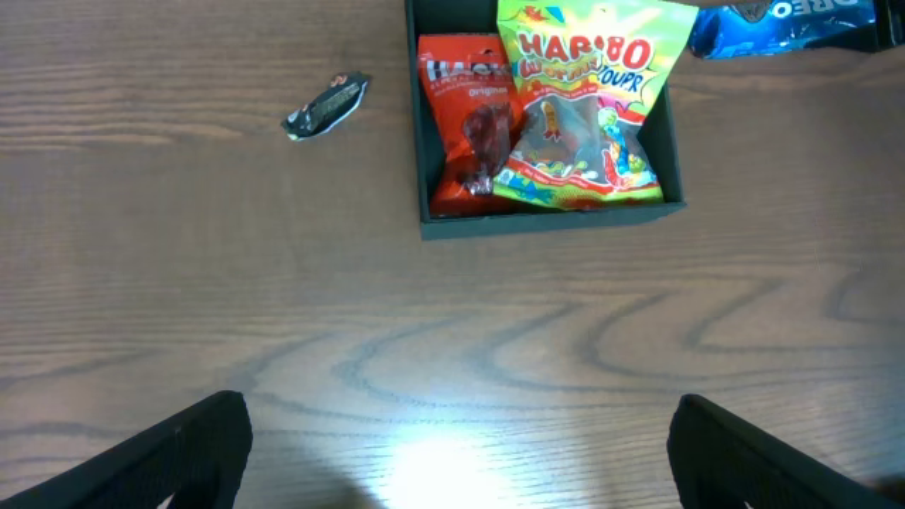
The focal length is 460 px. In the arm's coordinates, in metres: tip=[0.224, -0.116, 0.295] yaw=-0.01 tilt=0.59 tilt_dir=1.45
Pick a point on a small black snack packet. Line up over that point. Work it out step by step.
Small black snack packet: pixel (325, 112)
Where the gripper would land: (425, 340)
Gap right in the picture ≈ -0.091 m
Gap up in the picture ≈ 0.194 m
Picture right, in the arm's axes = (cos(yaw), sin(yaw)) = (cos(-0.01), sin(-0.01)) = (1.000, -0.010)
Picture up, in the arm's axes = (-sin(yaw), cos(yaw)) = (0.010, 1.000)
Move = gap right × picture right + gap up × picture up = -0.091 × (1.000, -0.010) + 0.194 × (0.010, 1.000) = (-0.089, 0.195) m
Goal = tip + move = (0.224, -0.116) + (-0.089, 0.195) = (0.135, 0.079) m
Distance to move = √((-0.089)² + 0.195²) = 0.214 m
Lined up to begin with (within 0.02 m)? 0.214 ≥ 0.02, so no
